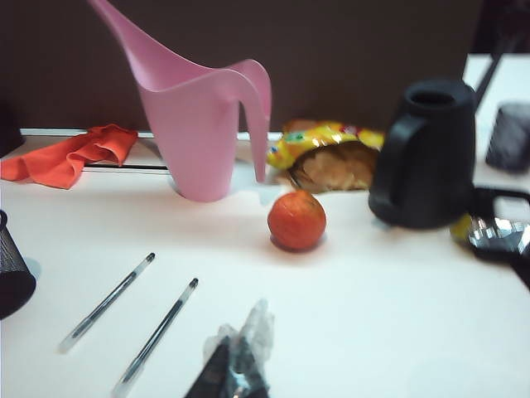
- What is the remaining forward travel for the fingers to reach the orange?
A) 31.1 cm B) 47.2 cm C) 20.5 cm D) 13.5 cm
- A)
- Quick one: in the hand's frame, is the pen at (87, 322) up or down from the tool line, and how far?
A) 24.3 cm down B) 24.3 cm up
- A)
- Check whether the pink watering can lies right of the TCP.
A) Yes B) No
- B)
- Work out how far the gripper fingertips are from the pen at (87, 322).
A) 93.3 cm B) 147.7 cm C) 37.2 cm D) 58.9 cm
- C)
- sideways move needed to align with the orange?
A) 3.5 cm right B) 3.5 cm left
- A)
